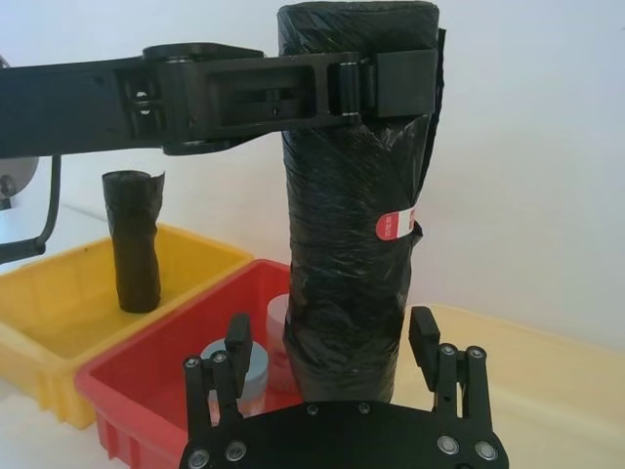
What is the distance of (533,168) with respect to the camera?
333 millimetres

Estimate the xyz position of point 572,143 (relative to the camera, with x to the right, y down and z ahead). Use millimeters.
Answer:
(215, -75, 312)

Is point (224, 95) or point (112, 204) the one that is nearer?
point (224, 95)

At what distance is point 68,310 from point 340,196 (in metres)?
0.42

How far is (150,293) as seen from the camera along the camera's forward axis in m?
0.43

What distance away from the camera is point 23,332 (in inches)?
15.51

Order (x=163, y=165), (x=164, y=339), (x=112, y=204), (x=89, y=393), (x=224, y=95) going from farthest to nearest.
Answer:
(x=163, y=165), (x=112, y=204), (x=164, y=339), (x=89, y=393), (x=224, y=95)

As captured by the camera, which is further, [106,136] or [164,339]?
[164,339]

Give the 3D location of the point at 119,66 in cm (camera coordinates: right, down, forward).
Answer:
(-5.0, -4.4, 10.0)

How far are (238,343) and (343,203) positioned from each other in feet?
0.24

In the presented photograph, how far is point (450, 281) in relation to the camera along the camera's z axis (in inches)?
16.13

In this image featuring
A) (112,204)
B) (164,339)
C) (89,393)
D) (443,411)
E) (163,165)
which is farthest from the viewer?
(163,165)

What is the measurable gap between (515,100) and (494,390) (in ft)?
0.85

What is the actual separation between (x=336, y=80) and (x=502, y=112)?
284 mm

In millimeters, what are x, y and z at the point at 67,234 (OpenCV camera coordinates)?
(-396, -1, 622)

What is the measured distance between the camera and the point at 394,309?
0.485ft

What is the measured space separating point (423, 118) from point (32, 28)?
0.76 m

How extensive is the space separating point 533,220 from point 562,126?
8.4 cm

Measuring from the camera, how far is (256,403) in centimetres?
26.2

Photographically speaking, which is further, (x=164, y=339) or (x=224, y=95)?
(x=164, y=339)

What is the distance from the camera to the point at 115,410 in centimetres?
23.7

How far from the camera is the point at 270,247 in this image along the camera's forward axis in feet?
1.65

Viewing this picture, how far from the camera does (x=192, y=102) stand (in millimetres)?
94
